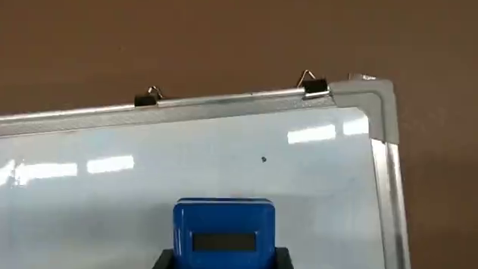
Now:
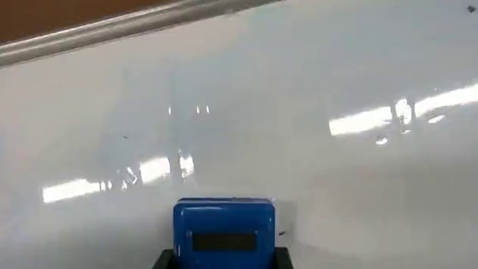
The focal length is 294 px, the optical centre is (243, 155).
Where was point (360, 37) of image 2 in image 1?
[178, 166]
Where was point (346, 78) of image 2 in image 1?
[163, 201]
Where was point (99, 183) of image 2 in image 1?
out of view
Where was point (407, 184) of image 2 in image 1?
out of view
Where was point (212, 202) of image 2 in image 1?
moved
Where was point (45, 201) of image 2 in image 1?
out of view
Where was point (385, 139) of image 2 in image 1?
hidden
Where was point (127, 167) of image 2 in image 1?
out of view
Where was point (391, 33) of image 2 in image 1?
[204, 166]
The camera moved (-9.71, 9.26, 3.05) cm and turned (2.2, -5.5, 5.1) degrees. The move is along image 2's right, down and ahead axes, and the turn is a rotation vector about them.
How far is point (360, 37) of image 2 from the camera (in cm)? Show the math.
In image 1: (178, 166)
Lens distortion: small
Corrected for the turn = (178, 166) rotated by (-2.2, 5.5, -5.1) degrees = (209, 181)
Parallax in x = 209 - 360 = -151 px
Pixels from centre = 209 - 243 = -34 px
Depth = (focal length * move right - pixels from centre * move ahead) / parallax = (294 * (-9.71) - (-34) * 3.05) / (-151) = (-2854.74 - (-103.7)) / (-151) = -2751.04 / (-151) = 18.2 cm
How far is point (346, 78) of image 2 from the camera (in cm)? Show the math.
In image 1: (163, 201)
Lens distortion: small
Corrected for the turn = (163, 201) rotated by (-2.2, 5.5, -5.1) degrees = (197, 217)
Parallax in x = 197 - 346 = -149 px
Pixels from centre = 197 - 243 = -46 px
Depth = (focal length * move right - pixels from centre * move ahead) / parallax = (294 * (-9.71) - (-46) * 3.05) / (-149) = (-2854.74 - (-140.3)) / (-149) = -2714.44 / (-149) = 18.2 cm
